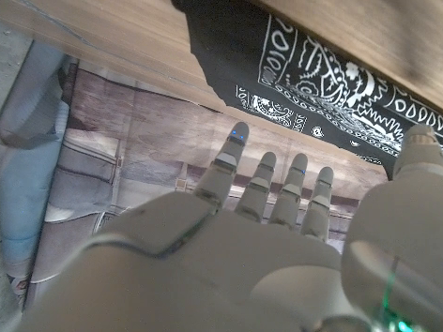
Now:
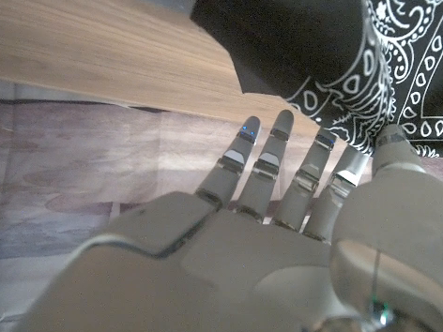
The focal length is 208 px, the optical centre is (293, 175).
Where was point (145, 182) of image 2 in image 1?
[203, 155]
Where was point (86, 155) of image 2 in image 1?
[172, 131]
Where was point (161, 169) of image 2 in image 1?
[213, 149]
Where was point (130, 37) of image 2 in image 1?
[218, 101]
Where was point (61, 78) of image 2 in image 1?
[169, 90]
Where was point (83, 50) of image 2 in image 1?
[191, 93]
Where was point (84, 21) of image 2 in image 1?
[200, 94]
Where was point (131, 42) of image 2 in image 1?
[218, 101]
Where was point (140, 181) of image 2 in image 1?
[200, 153]
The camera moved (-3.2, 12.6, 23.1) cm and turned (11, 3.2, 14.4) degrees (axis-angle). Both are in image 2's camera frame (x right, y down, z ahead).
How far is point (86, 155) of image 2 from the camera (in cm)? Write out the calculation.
Match in image 1: (172, 131)
Lens distortion: small
Without the rotation = (172, 131) rotated by (-11, -3.2, -14.4) degrees = (155, 204)
Parallax in x = 155 − 86 = 69 px
Pixels from centre = 155 − 293 = -138 px
Depth = (focal length × move right − pixels from centre × move ahead) ÷ parallax = (208 × (-3.2) − (-138) × 23.1) ÷ 69 = (-665.6 − (-3187.8)) ÷ 69 = 2522.2 ÷ 69 = 36.6 cm
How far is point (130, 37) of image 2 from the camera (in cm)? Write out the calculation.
Match in image 1: (218, 101)
Lens distortion: small, but non-square pixels can throw off triangulation
Estimated depth ≈ 22.6 cm
